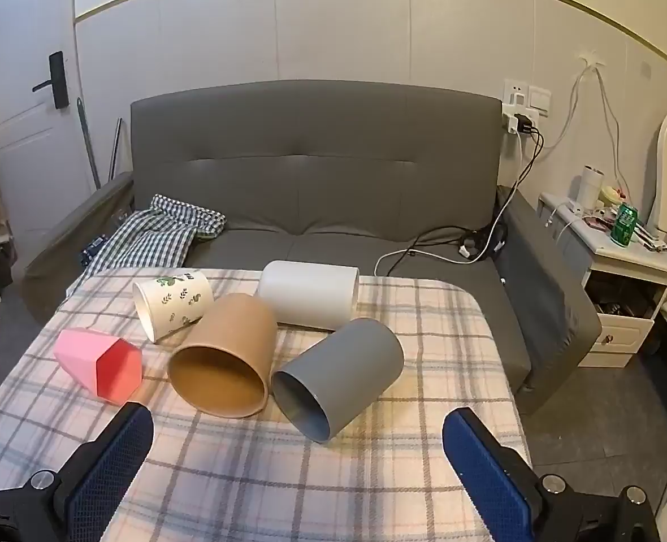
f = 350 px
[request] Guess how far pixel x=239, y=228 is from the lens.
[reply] 1029 mm.
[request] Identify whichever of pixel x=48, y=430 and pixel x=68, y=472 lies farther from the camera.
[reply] Pixel x=48, y=430.
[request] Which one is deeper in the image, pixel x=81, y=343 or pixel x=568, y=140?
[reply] Pixel x=568, y=140.
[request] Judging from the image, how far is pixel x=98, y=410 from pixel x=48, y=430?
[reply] 64 mm.
